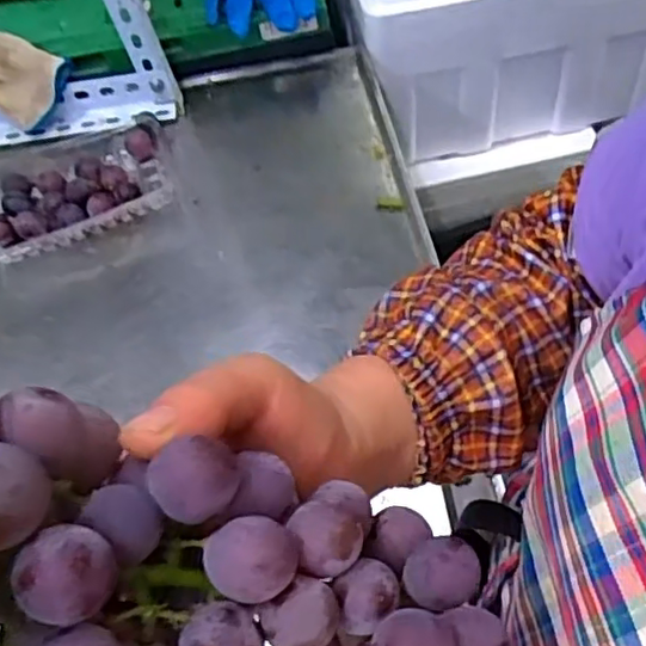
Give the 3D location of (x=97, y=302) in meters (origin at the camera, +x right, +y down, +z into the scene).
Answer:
(-0.194, -0.014, 0.674)

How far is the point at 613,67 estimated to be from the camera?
83.9 centimetres

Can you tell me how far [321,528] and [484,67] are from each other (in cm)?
71.8

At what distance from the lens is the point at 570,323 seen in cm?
33.5

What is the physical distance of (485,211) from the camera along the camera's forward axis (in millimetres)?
935

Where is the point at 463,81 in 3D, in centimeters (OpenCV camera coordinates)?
(15.8, -26.2, 82.8)

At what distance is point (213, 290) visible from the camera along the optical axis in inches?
25.77

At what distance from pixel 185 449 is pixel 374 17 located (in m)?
0.65

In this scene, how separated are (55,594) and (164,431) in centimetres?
5.2

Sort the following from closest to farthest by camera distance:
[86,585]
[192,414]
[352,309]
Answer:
[86,585]
[192,414]
[352,309]

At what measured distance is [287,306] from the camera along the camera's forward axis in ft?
2.08

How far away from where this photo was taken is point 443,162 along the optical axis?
90.7 cm

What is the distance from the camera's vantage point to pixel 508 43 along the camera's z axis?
0.80 m

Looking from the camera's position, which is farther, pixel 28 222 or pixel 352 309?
pixel 28 222

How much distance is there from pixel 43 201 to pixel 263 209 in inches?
7.77

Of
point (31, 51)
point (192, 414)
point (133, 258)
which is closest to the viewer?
point (192, 414)

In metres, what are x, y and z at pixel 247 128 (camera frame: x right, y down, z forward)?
(-0.070, -0.187, 0.766)

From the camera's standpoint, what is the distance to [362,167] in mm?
709

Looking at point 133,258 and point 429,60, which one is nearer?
point 133,258

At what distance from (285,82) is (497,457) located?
58.2cm

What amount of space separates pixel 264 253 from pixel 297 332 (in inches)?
3.42

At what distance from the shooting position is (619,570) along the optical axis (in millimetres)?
210

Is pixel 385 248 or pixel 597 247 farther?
pixel 385 248
